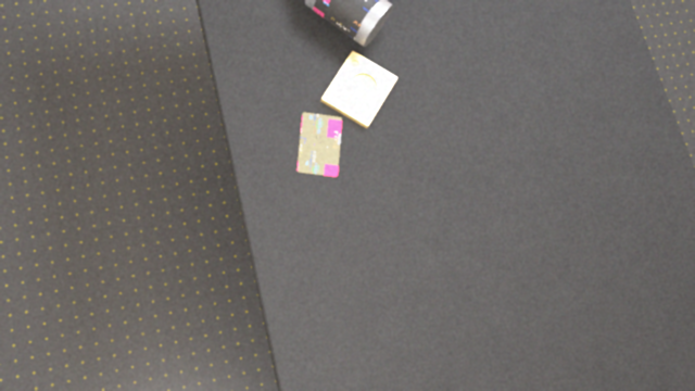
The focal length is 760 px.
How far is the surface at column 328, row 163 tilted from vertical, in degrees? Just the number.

90

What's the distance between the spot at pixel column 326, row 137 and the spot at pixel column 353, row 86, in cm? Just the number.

9

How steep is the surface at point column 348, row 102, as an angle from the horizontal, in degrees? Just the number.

0

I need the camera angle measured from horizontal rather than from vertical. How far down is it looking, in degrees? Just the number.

69

